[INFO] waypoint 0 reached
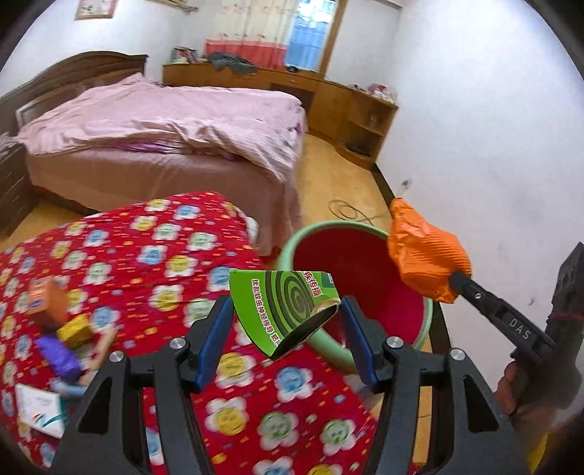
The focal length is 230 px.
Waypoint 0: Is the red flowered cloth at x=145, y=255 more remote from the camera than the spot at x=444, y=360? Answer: Yep
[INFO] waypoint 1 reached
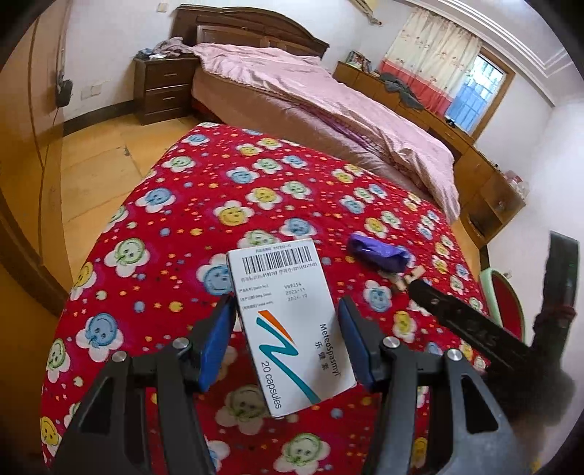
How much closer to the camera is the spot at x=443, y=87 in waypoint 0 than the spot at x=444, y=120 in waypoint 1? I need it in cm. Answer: 126.1 cm
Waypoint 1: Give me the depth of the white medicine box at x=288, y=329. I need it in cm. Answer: 10.3 cm
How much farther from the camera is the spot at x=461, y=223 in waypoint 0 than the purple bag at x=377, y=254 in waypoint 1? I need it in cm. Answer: 66.7 cm
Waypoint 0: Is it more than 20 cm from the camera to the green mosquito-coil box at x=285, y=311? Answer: Nope
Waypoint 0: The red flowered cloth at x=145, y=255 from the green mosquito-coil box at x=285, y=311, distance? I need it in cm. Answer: 24.4 cm
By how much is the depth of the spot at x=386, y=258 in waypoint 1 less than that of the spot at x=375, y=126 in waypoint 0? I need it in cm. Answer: 189.3 cm
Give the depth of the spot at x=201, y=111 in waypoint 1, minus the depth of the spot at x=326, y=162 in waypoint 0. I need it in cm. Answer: -80.4 cm
